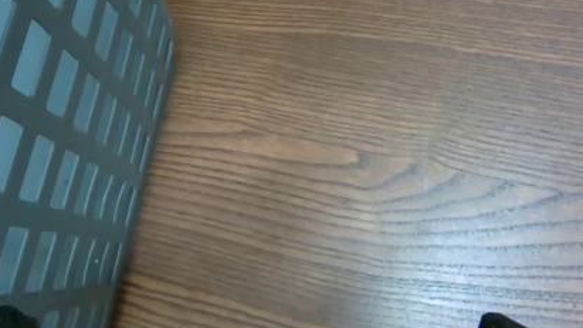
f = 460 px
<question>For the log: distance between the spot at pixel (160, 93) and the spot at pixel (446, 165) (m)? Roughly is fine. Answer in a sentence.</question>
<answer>The direct distance between the spot at pixel (160, 93) and the spot at pixel (446, 165) works out to 0.21 metres.</answer>
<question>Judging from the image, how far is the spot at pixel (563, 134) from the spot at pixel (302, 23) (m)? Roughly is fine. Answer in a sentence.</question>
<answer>The estimated distance from the spot at pixel (302, 23) to the spot at pixel (563, 134) is 0.20 metres.</answer>
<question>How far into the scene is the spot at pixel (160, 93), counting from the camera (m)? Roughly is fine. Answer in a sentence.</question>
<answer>The image puts the spot at pixel (160, 93) at a depth of 0.33 metres.</answer>
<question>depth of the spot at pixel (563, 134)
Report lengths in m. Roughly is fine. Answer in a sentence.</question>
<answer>In camera coordinates, the spot at pixel (563, 134) has a depth of 0.33 metres.</answer>
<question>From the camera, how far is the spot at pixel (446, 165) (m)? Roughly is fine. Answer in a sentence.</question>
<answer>The camera is separated from the spot at pixel (446, 165) by 0.33 metres.</answer>
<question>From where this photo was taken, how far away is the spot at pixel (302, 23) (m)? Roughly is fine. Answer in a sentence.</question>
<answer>The spot at pixel (302, 23) is at a depth of 0.36 metres.</answer>
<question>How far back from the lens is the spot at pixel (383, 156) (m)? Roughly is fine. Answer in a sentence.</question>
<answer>The spot at pixel (383, 156) appears at a camera distance of 0.33 metres.</answer>
